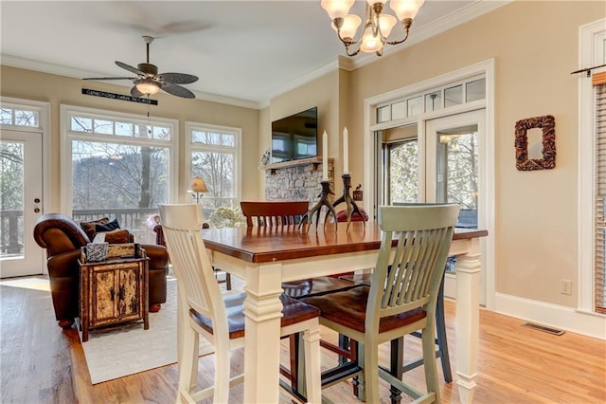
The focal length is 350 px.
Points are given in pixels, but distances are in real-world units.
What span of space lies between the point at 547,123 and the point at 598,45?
2.02 ft

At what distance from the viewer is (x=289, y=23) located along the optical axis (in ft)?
12.0

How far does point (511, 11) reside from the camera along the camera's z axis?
3064 mm

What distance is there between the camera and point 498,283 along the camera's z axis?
3158mm

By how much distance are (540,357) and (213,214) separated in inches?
195

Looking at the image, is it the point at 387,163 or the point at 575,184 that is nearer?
the point at 575,184

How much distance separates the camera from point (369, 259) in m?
1.40

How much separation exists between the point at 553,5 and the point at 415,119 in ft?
4.96

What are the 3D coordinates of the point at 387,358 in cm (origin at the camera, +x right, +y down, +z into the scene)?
(55, 101, 226)

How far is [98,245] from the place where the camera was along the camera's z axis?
8.84 ft

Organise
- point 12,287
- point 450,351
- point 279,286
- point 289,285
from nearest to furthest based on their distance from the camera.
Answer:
point 279,286
point 289,285
point 450,351
point 12,287

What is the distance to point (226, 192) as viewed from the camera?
6.56m

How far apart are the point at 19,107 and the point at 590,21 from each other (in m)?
6.31

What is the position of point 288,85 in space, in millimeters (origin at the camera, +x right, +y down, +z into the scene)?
(-235, -1860, 5594)

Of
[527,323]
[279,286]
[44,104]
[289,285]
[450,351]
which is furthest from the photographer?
[44,104]

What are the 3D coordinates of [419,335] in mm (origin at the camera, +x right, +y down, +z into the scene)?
(724, 824, 2160)

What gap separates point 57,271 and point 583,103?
13.9 feet

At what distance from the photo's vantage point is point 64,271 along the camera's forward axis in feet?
9.11

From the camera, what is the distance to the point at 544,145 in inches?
111

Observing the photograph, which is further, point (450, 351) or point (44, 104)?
point (44, 104)

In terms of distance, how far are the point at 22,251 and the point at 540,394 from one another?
230 inches

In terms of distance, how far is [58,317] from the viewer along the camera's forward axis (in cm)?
276

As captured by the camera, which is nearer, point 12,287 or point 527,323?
point 527,323
